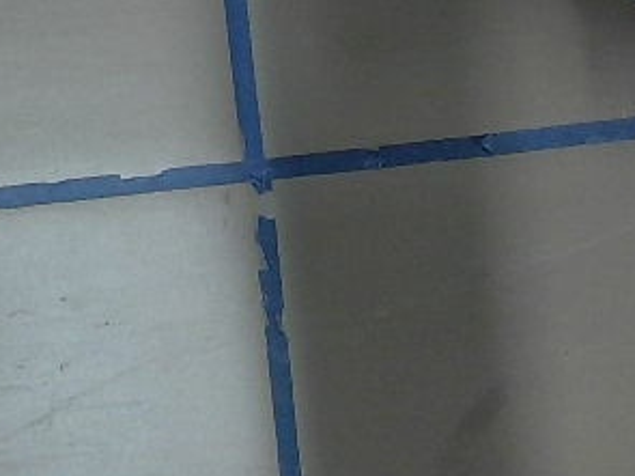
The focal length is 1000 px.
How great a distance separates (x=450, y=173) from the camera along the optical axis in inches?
18.20

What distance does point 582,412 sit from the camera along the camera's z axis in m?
0.492

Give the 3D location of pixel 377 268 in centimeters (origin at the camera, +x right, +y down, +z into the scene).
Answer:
(2.8, 1.4, 47.0)

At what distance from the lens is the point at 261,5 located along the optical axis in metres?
0.439

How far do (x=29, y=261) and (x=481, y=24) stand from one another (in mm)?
233

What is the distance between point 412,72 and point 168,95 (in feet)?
0.362

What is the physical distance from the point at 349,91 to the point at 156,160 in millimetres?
94

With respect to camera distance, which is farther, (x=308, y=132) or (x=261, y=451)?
(x=261, y=451)

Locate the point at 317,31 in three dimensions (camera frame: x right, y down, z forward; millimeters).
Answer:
(0, -93, 444)

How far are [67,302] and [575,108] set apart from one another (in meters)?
0.249

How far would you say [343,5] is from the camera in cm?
44.2

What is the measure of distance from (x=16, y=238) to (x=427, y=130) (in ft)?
0.642

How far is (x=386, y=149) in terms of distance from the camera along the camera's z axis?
458mm

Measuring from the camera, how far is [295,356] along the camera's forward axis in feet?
1.563

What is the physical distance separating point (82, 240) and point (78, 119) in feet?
0.185

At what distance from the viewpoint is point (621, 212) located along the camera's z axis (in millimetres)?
472

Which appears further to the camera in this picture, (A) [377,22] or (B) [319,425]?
(B) [319,425]

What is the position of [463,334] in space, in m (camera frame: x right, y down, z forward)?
(0.068, 0.045, 0.480)

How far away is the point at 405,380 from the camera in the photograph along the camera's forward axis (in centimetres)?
48.3

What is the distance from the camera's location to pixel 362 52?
17.61 inches
